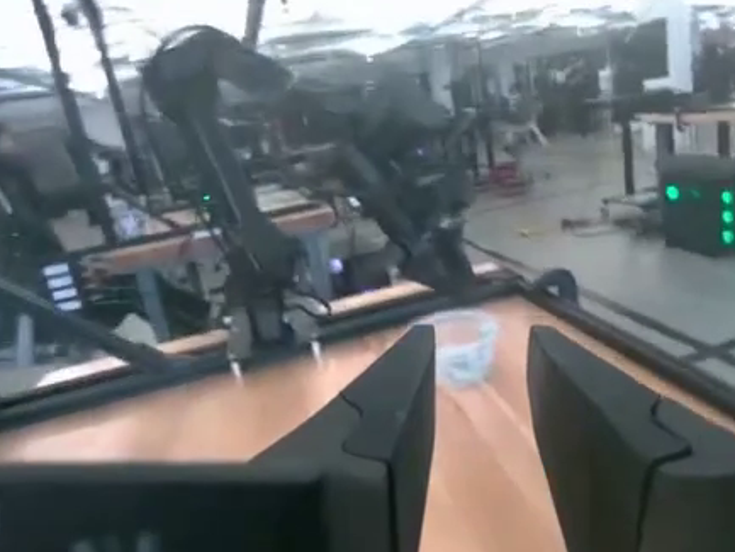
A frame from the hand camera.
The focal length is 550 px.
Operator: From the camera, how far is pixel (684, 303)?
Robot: It's 99.7 in away.
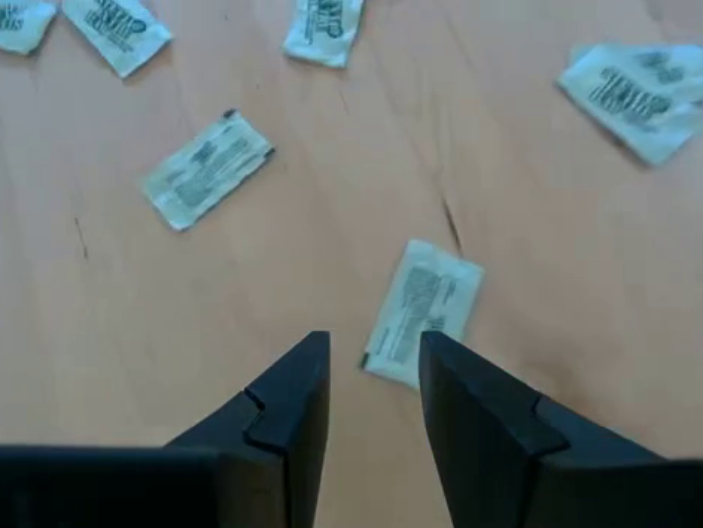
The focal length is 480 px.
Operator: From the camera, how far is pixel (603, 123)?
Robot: It's 9.3 in away.
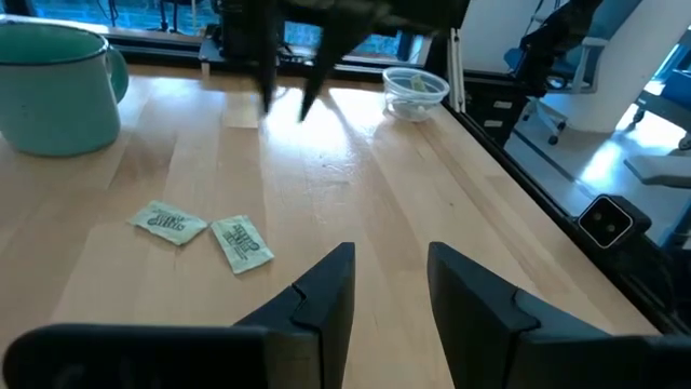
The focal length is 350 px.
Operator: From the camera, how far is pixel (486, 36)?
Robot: It's 101.8 in away.
